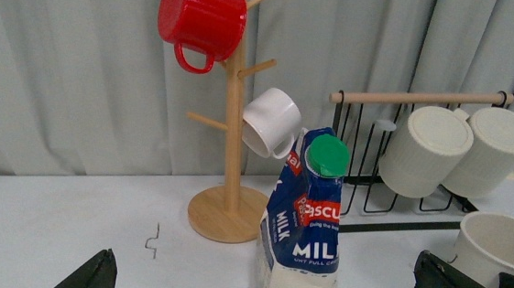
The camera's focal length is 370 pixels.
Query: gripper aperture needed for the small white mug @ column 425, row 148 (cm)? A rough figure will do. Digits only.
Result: 8
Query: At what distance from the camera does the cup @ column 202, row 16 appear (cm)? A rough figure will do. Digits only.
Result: 35
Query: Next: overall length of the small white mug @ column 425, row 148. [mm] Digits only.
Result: 130
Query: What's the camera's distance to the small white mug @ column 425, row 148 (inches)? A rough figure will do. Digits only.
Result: 16
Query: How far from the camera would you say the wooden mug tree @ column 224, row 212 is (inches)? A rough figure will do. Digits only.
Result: 21
